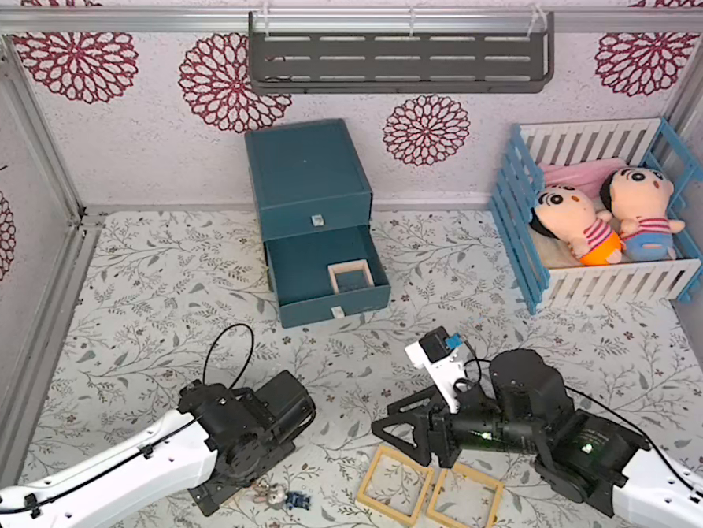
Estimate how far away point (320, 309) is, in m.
0.943
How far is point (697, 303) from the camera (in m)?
1.062
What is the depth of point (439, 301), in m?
1.097
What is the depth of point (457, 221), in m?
1.228
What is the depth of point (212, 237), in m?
1.194
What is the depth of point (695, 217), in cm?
107.9
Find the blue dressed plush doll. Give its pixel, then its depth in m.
(636, 197), 1.041 m
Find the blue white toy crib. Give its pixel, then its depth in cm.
(599, 211), 108.9 cm
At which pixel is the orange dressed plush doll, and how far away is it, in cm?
(590, 236), 104.3 cm
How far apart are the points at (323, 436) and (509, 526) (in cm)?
29.9
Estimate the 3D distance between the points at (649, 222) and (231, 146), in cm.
78.5
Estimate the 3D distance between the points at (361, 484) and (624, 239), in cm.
63.8
